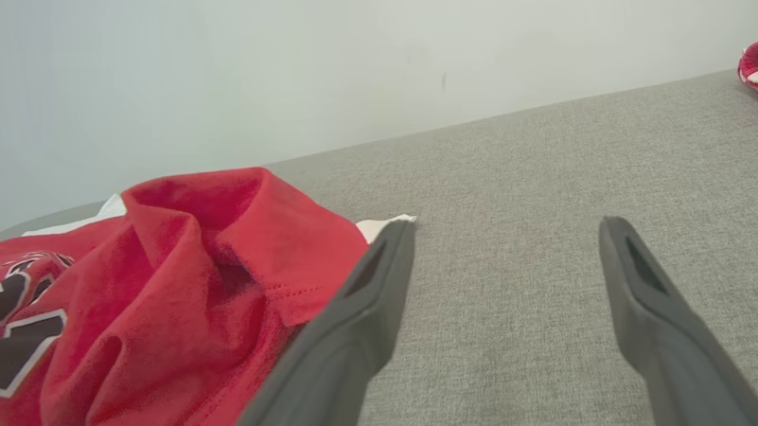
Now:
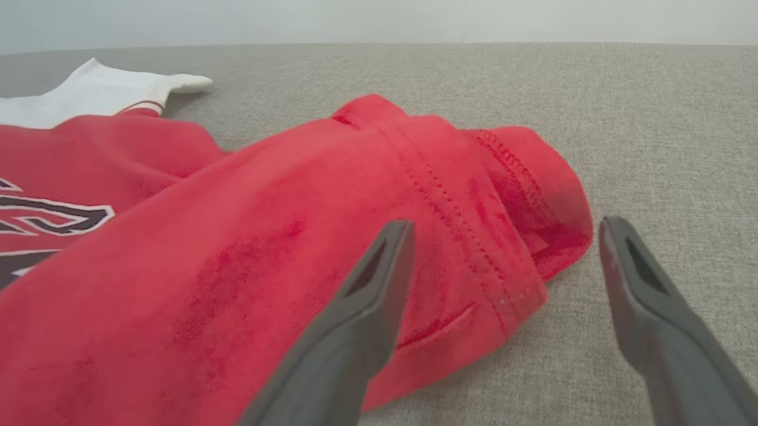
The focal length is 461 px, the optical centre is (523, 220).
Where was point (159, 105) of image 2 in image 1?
hidden
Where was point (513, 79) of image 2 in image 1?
[503, 143]
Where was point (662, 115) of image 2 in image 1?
[629, 143]
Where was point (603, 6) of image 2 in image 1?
[562, 72]
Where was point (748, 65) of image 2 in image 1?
[690, 92]
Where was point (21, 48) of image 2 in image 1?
[50, 209]
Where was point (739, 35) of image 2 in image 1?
[683, 72]
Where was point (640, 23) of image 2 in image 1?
[597, 79]
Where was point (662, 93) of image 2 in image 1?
[626, 127]
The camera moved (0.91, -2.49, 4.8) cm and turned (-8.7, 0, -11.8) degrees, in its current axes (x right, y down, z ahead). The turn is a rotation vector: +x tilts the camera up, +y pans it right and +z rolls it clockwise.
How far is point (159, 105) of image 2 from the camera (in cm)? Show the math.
Same point in image 1: hidden, so can't triangulate
Depth ~ 28.3 cm
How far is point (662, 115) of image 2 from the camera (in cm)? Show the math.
Same point in image 1: (629, 143)
Lens distortion: small
With the camera's turn undone = (629, 143) rotated by (8.7, 0, 11.8) degrees = (654, 94)
Parallax in y = 94 - 115 = -21 px
Pixels from centre = 94 - 220 = -126 px
Depth = (focal length * move down - pixels from centre * move ahead) / parallax = (461 * (-2.49) - (-126) * 4.8) / (-21) = (-1147.89 - (-604.8)) / (-21) = -543.09 / (-21) = 25.9 cm
